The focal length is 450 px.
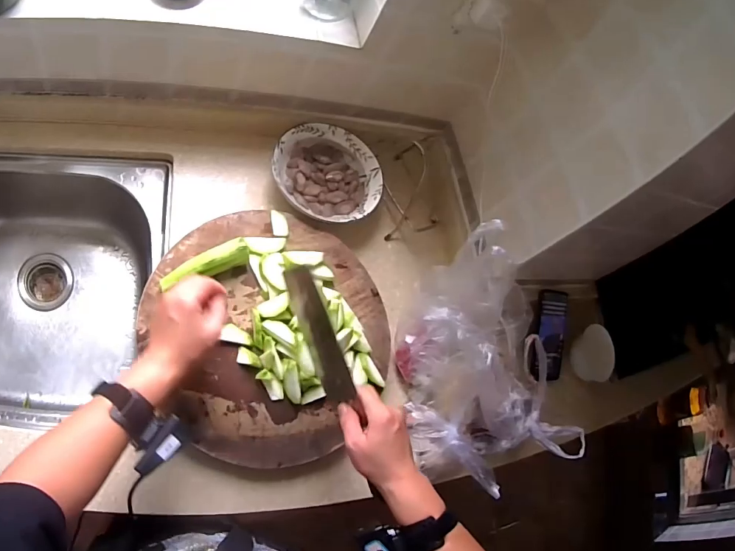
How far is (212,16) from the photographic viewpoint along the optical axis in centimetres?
49.9

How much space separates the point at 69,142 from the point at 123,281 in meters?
0.274

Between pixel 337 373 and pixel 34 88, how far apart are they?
1.978 ft

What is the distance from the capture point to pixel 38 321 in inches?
25.48

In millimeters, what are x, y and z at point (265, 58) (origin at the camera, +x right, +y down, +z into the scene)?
(-137, -307, 576)

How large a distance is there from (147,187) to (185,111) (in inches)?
5.22

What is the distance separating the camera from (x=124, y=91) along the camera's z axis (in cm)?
57.6

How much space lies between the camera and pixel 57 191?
2.325 ft

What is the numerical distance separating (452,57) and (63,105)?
0.598m

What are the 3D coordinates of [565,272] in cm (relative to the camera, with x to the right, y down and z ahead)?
(36.9, 0.4, 78.5)

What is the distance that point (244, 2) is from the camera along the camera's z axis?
0.532 metres

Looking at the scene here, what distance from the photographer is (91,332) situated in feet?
2.251

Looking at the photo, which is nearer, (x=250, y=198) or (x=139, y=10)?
(x=139, y=10)

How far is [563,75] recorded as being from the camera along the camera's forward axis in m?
0.541

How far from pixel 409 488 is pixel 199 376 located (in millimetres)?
276

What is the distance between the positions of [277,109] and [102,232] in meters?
0.408

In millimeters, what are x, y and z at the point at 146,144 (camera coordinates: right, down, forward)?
(-338, -201, 618)

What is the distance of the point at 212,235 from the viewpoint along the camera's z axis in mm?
582

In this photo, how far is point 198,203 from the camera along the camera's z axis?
625mm
